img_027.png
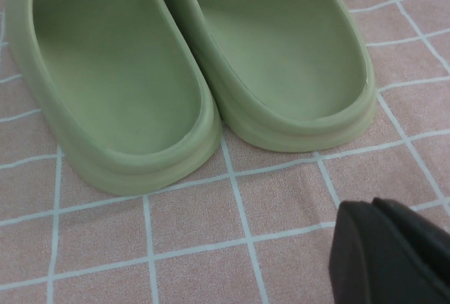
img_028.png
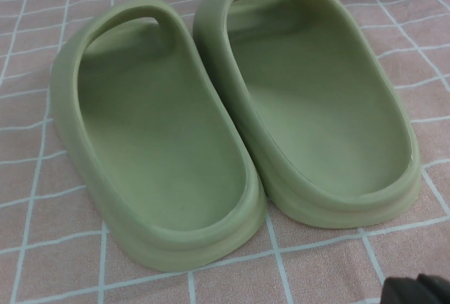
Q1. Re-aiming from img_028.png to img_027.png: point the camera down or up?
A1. Down

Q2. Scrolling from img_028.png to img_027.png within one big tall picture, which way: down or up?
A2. Down

